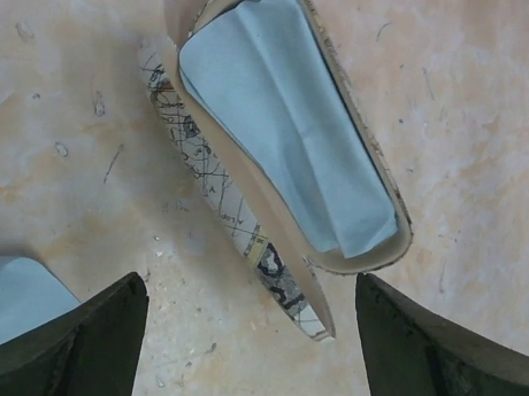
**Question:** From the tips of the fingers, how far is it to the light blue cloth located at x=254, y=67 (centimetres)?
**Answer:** The gap from the gripper tips to the light blue cloth located at x=254, y=67 is around 11.1 centimetres.

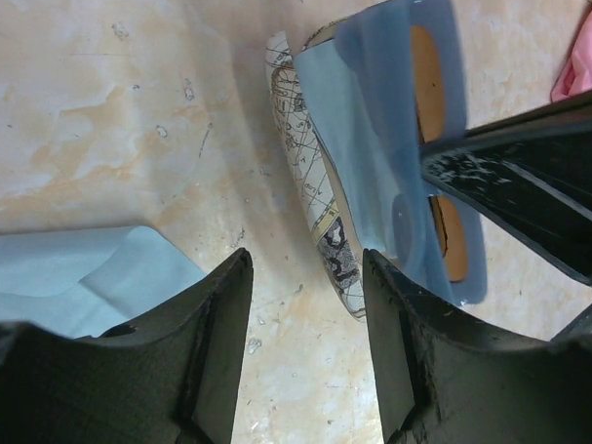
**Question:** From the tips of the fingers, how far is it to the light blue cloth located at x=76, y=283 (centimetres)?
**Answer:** The gap from the gripper tips to the light blue cloth located at x=76, y=283 is around 10.4 centimetres.

